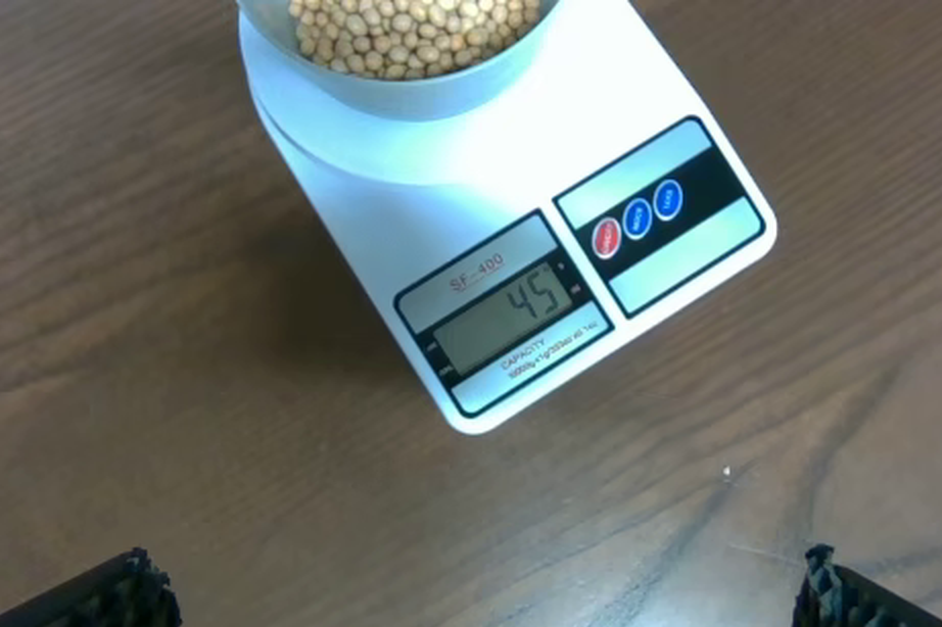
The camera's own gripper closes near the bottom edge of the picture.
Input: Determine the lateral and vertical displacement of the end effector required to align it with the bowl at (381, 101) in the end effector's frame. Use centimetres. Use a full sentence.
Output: To center the bowl at (381, 101) on the tool axis, the gripper moves 3.5 cm left and 5.5 cm up.
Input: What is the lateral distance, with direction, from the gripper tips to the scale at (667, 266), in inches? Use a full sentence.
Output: The left/right displacement of the scale at (667, 266) relative to the tool tip is 2.8 in right.
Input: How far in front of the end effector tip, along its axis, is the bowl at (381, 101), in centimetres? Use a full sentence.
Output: Projected onto the approach axis, the distance from the fingertips to the bowl at (381, 101) comes to 16.6 cm.
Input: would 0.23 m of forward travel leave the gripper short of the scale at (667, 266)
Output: No.
